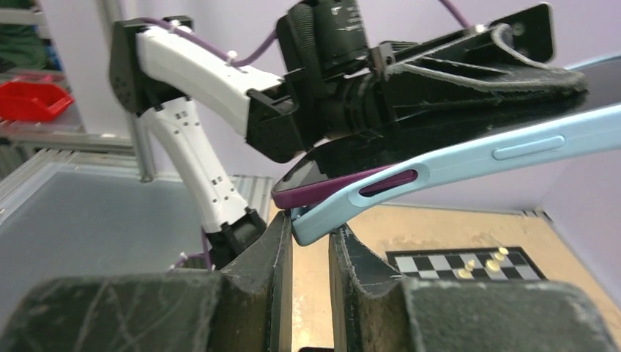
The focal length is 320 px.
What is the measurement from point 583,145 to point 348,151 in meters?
0.08

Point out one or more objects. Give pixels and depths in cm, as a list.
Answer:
- case (454, 158): 9.3 cm

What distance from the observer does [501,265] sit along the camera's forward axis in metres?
0.64

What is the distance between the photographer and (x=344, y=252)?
94 millimetres

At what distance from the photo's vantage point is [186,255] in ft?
1.96

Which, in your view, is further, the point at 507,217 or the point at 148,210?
the point at 507,217

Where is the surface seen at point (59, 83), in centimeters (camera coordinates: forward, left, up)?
(111.0, 90.7, 34.3)

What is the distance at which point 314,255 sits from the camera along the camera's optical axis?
64.0cm

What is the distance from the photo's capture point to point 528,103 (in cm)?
10.9

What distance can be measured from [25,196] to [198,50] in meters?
0.61

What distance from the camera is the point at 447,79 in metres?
0.13

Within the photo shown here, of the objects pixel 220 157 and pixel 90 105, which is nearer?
pixel 220 157

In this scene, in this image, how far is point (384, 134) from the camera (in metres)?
0.15

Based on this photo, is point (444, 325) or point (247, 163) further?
point (247, 163)

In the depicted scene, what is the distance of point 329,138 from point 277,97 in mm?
70

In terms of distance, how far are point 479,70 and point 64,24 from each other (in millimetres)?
925

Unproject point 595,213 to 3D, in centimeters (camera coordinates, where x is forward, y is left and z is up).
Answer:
(71.2, -63.2, -7.5)

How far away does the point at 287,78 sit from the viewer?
0.896 ft
